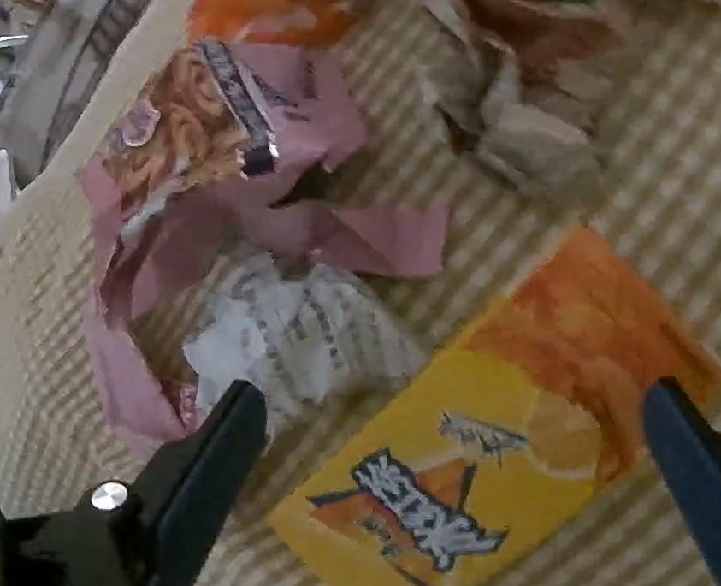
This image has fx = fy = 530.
Checking: how far is the spot at (665, 140) from my camera right now? No need to be exact.
The spot at (665, 140) has a depth from the camera of 14 cm.

camera to the spot at (283, 383) distance pls
No need to be exact.
The spot at (283, 383) sits 16 cm from the camera.

The spot at (601, 347) and the spot at (698, 43): which of them is farther from the lens?
Of the pair the spot at (601, 347) and the spot at (698, 43), the one farther out is the spot at (698, 43).

Between the spot at (58, 391) and the spot at (352, 495), which is further from where the shot was taken?
Depth comparison of the spot at (352, 495) and the spot at (58, 391): the farther is the spot at (58, 391).

In this picture, how far from the camera is the spot at (699, 1)? No need to be exact.
The spot at (699, 1) is at a depth of 13 cm.

